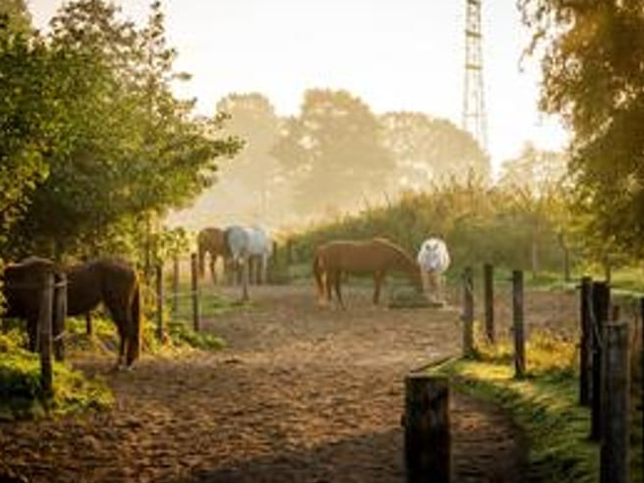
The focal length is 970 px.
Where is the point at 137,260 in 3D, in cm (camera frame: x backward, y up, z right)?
(-2088, -41, -399)

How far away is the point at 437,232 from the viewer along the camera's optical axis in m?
39.8

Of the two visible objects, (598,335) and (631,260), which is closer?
(598,335)

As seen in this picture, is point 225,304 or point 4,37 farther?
point 225,304

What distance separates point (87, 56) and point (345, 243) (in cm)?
1727

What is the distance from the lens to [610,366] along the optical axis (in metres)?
7.47

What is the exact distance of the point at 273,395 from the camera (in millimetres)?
14265

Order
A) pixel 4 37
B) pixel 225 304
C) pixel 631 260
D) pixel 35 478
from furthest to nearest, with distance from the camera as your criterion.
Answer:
pixel 225 304, pixel 631 260, pixel 4 37, pixel 35 478

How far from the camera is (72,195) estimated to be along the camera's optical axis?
58.6ft

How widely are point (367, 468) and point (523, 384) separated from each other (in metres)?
4.93

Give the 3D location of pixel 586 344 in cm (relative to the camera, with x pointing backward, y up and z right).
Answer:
(-1183, -125, 322)

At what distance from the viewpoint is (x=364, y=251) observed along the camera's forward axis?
31.5 metres

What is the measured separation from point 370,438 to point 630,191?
6.02 meters

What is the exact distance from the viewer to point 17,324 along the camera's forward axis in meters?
16.9

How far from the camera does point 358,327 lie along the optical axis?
957 inches

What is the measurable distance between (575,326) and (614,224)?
22.7 ft

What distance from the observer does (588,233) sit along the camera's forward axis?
15.5m

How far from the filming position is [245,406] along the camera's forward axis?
13.4 metres

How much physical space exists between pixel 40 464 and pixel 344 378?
669 cm

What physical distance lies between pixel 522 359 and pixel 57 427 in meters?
6.98

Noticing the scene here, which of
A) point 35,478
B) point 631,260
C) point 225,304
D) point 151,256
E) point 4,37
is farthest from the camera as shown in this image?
point 225,304

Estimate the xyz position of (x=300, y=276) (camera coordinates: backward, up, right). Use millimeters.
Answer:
(-40898, -1463, -899)
